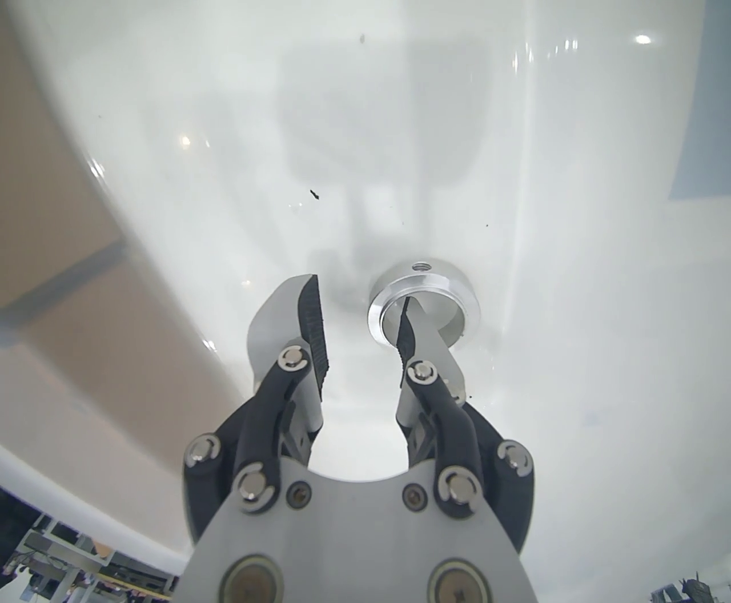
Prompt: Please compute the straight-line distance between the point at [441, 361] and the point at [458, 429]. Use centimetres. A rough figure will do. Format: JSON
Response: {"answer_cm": 3}

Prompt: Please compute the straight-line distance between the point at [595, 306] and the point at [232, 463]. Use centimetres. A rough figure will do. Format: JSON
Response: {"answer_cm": 16}

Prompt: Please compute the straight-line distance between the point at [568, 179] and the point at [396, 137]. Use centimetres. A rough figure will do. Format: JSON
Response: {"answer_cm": 6}

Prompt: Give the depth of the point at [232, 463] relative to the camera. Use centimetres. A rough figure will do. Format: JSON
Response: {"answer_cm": 7}

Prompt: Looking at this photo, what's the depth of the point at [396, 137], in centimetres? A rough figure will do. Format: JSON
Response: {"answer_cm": 9}

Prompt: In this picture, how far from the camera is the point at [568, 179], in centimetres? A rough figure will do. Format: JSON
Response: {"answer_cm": 9}

